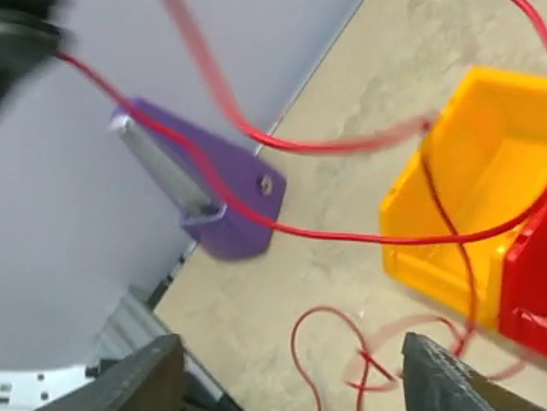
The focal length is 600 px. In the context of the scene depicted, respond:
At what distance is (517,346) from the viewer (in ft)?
1.404

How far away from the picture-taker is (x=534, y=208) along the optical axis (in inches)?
15.34

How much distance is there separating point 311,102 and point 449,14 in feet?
0.618

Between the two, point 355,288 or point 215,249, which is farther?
point 215,249

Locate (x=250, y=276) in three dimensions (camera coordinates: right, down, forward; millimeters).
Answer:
(-25, 80, 663)

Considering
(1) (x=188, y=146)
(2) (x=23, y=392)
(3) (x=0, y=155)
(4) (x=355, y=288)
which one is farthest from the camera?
(3) (x=0, y=155)

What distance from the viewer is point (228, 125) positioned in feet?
2.663

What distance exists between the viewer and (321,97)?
75.0 centimetres

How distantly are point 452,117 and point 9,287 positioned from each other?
541 millimetres

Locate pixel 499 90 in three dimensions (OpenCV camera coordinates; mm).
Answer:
(178, -90, 474)

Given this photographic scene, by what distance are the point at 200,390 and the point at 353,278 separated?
20.4cm

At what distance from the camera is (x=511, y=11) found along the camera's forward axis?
24.08 inches

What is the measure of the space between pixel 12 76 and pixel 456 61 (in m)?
0.551

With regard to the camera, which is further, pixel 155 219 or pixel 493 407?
pixel 155 219

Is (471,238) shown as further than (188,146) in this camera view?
No

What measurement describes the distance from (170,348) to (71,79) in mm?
618

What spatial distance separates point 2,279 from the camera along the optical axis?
0.708m

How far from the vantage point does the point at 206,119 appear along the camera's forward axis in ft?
2.603

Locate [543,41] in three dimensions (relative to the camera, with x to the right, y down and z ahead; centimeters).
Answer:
(25.1, -15.1, 56.4)

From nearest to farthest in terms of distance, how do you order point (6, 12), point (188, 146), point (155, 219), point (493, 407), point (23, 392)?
point (493, 407), point (6, 12), point (23, 392), point (188, 146), point (155, 219)

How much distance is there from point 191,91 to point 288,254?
262 mm

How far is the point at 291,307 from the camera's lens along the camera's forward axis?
1.966 ft

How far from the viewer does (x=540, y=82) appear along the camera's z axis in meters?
0.441
